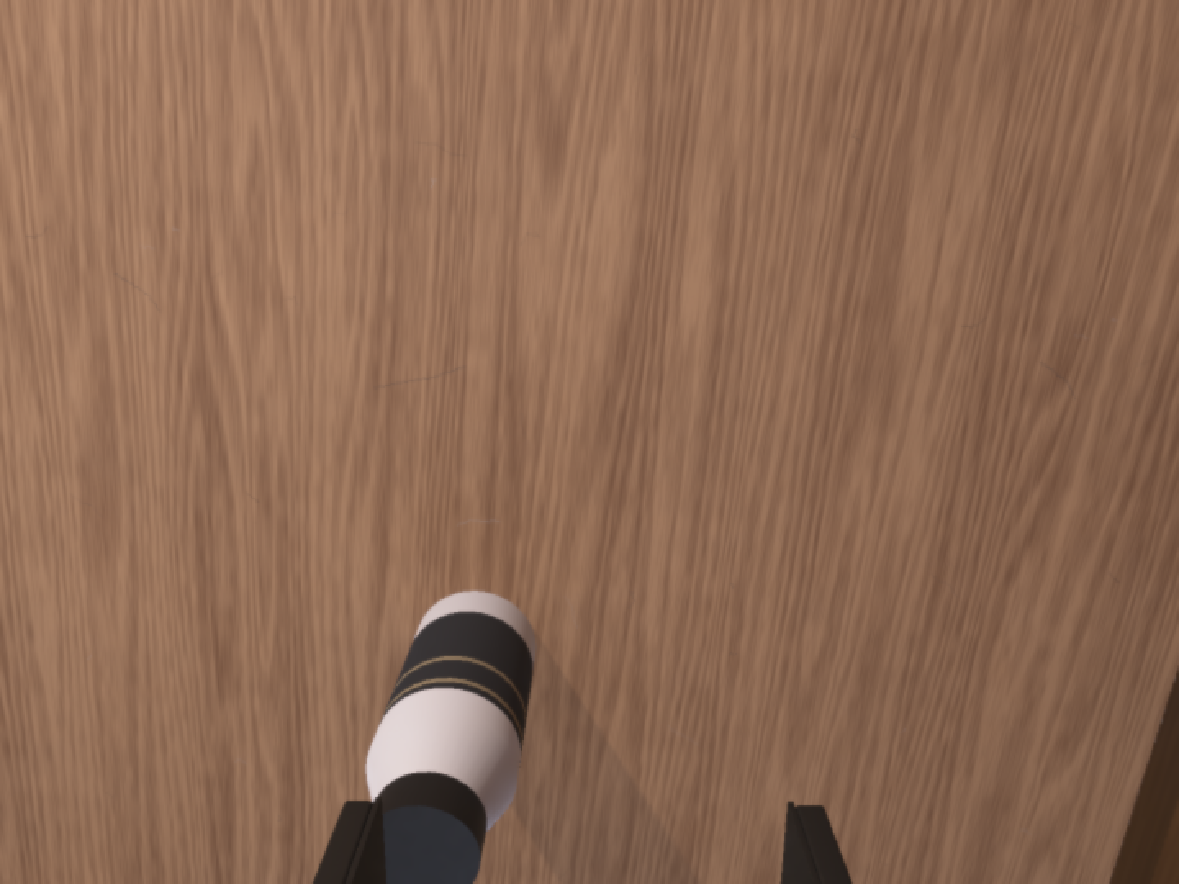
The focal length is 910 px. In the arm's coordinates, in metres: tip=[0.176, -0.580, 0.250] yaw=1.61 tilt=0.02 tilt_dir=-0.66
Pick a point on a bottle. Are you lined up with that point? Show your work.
Bottle: pixel (452, 737)
Where the gripper would land: (595, 483)
Offset right in the image ≈ -0.037 m
Offset up in the image ≈ -0.045 m
Image right, in the arm's axes = (cos(yaw), sin(yaw)) = (cos(1.61), sin(1.61)) = (-0.039, 0.999)
Image up, in the arm's axes = (-sin(yaw), cos(yaw)) = (-0.999, -0.039)
Move = offset right × image right + offset up × image up = -0.037 × (-0.039, 0.999) + (-0.045) × (-0.999, -0.039) = (0.046, -0.035) m
New position = tip + move = (0.176, -0.580) + (0.046, -0.035) = (0.222, -0.615) m
Distance to move = √(0.046² + (-0.035)²) = 0.058 m
Lined up (within 0.02 m)? 0.058 ≥ 0.02, so no
